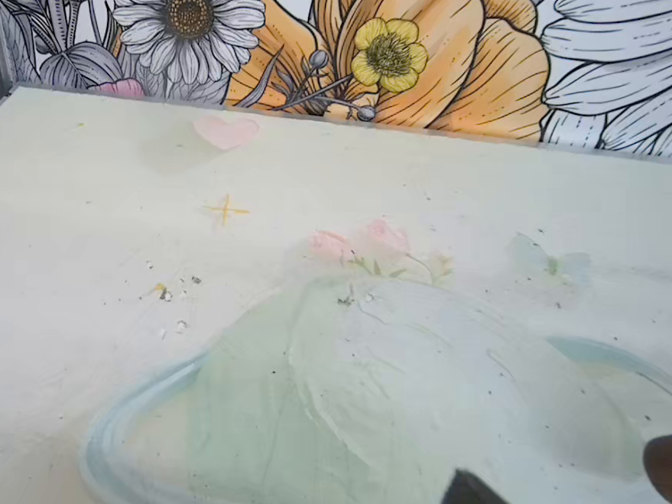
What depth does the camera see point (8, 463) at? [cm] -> 18.7 cm
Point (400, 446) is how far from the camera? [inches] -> 9.5 in
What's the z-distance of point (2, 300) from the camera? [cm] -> 23.7 cm
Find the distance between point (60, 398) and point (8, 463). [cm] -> 3.2 cm
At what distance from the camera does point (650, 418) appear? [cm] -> 28.5 cm
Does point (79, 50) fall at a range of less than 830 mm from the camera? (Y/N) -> Y
